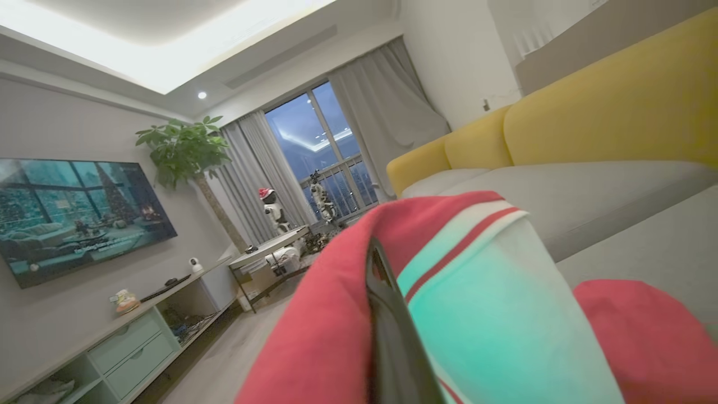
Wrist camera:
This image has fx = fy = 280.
<question>nearer the camera? pixel (244, 252) or pixel (333, 93)
a: pixel (244, 252)
b: pixel (333, 93)</question>
<answer>a: pixel (244, 252)</answer>
<question>Estimate the camera's range to pixel (188, 44).
a: 21.0 ft
b: 5.8 ft
c: 9.0 ft
d: 13.7 ft</question>
<answer>c: 9.0 ft</answer>
<question>Can you measure pixel (188, 44) to pixel (187, 313)?
a: 8.3 ft
b: 17.5 ft</question>
<answer>a: 8.3 ft</answer>
<question>What distance separates pixel (235, 188) from the camera?
a: 19.1 ft
b: 12.0 ft</question>
<answer>b: 12.0 ft</answer>
<question>Depth of pixel (234, 278) from the viewer?
a: 7.5 ft
b: 4.2 ft
c: 2.3 ft</question>
<answer>a: 7.5 ft</answer>
<question>Is pixel (187, 313) less than 10 ft away from where the picture was taken?
a: Yes
b: No</question>
<answer>a: Yes</answer>
